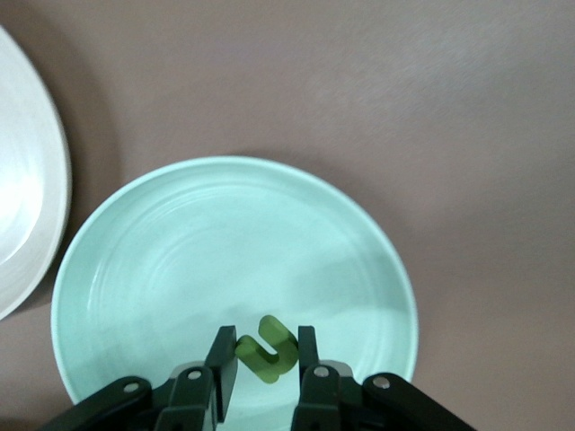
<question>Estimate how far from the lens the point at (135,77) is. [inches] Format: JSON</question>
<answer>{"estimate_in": 7.6}</answer>
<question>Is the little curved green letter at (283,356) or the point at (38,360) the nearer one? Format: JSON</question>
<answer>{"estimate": "little curved green letter at (283,356)"}</answer>
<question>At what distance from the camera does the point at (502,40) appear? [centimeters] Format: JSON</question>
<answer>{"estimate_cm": 18.4}</answer>
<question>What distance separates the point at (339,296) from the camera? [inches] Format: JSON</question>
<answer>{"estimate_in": 8.1}</answer>
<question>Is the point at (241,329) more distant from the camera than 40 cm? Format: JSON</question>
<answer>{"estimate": false}</answer>
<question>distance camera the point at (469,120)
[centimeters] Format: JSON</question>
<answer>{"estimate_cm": 19.2}</answer>
